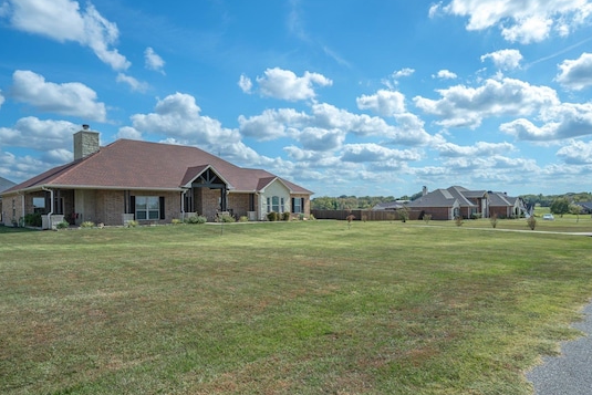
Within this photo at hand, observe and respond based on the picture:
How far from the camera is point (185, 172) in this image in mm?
31383

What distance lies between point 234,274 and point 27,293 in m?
4.23

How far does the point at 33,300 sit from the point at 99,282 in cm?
164

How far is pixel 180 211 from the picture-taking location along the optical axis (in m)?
29.3

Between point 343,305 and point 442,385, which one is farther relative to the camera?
point 343,305

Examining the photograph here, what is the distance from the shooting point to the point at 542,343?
4.89 meters

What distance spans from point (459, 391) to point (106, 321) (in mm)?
5052

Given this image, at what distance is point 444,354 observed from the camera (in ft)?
14.7

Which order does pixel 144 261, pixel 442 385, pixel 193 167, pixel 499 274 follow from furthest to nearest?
pixel 193 167
pixel 144 261
pixel 499 274
pixel 442 385

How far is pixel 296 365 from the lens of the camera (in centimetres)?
420

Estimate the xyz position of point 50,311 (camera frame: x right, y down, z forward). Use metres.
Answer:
(-4.07, 1.90, 6.43)

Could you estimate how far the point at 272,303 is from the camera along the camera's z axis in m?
6.86

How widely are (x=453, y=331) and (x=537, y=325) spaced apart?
56.8 inches

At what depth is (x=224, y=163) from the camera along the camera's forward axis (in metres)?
38.0

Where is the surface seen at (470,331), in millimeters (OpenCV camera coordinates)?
(2513, 1928, 5329)

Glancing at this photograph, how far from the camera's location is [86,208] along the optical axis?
25.9m

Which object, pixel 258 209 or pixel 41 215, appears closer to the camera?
pixel 41 215

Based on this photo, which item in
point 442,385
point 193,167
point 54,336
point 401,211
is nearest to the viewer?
point 442,385

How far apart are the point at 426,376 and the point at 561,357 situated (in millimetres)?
1897

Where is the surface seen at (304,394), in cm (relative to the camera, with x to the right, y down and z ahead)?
(9, 188, 357)

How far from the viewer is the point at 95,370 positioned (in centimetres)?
420

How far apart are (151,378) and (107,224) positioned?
2466 centimetres

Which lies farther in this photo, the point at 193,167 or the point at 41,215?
the point at 193,167
